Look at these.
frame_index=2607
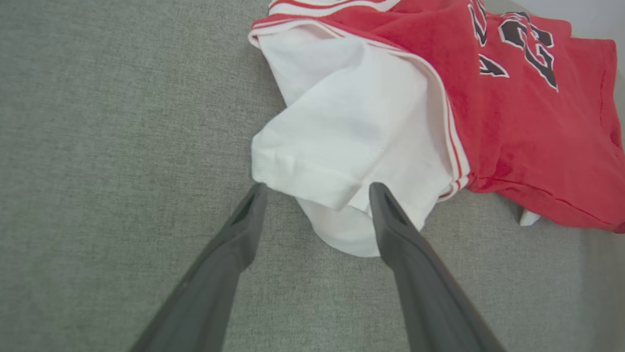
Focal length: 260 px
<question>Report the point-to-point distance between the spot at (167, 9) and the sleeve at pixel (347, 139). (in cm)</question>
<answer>13.4 cm</answer>
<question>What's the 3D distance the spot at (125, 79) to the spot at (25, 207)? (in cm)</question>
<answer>7.2 cm</answer>
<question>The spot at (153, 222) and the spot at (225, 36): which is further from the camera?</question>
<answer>The spot at (225, 36)</answer>
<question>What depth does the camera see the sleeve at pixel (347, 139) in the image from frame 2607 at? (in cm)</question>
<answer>10.8 cm</answer>
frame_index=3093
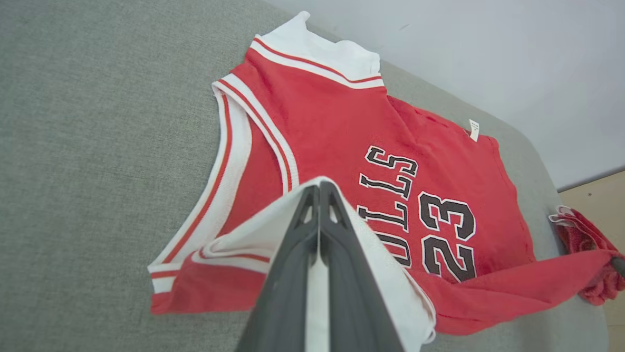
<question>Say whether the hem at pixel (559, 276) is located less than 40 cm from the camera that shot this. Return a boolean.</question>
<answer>True</answer>
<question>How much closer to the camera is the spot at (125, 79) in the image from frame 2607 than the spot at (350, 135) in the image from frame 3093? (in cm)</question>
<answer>11.8 cm</answer>
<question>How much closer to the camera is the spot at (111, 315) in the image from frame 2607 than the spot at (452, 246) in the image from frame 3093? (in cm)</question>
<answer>15.0 cm</answer>
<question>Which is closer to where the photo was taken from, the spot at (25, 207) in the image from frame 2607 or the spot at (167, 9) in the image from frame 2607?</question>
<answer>The spot at (25, 207) in the image from frame 2607</answer>
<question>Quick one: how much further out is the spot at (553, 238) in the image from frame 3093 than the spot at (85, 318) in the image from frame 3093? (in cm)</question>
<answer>27.6 cm</answer>
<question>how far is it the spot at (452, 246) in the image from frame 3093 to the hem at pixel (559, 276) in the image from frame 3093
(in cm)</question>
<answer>9.4 cm</answer>
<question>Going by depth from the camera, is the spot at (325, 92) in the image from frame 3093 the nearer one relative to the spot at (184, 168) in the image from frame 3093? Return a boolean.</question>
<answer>False</answer>
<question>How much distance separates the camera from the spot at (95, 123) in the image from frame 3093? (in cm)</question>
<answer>15.7 cm</answer>
